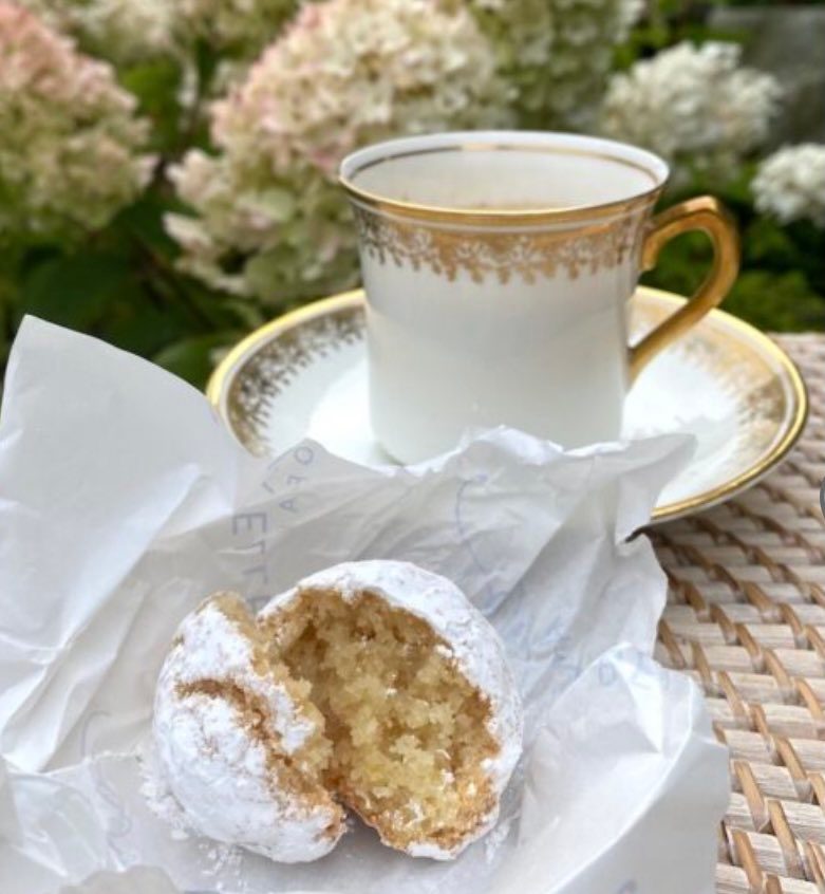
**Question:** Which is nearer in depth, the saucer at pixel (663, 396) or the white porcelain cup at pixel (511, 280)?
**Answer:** the white porcelain cup

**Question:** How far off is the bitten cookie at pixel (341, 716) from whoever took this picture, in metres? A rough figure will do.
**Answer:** around 0.30 metres

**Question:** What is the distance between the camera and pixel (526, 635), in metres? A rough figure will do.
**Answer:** around 0.33 metres

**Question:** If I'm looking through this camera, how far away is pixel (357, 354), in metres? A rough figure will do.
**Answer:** around 0.45 metres

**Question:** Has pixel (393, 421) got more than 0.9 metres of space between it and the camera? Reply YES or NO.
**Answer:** NO

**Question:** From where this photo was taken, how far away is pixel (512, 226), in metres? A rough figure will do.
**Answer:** around 0.36 metres

